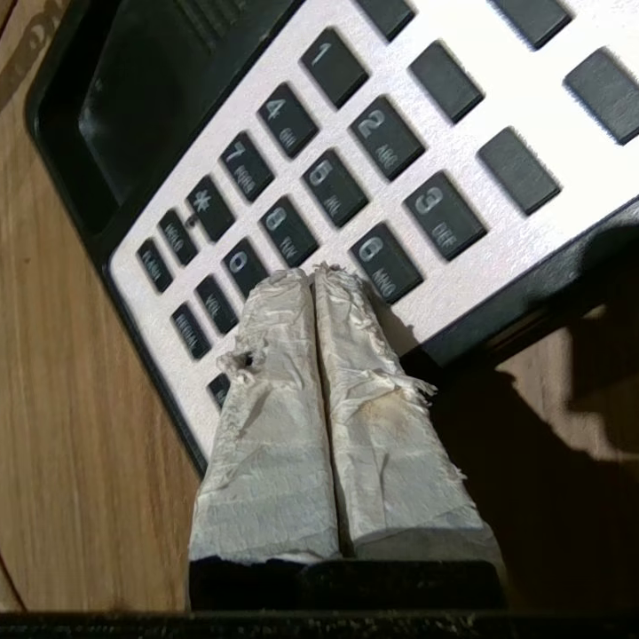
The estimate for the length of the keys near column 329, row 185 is 1.6 cm.
